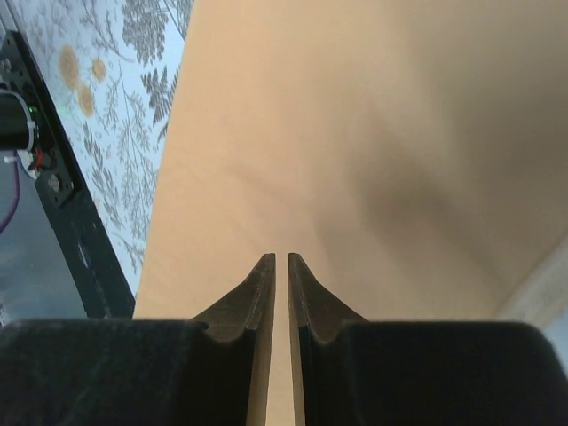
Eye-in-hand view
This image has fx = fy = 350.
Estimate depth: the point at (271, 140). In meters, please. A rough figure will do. 0.21 m
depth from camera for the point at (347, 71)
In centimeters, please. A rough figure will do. 18 cm
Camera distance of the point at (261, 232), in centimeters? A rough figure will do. 23 cm
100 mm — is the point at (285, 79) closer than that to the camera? no
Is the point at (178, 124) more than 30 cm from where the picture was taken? no
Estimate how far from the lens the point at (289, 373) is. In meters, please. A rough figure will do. 0.25 m
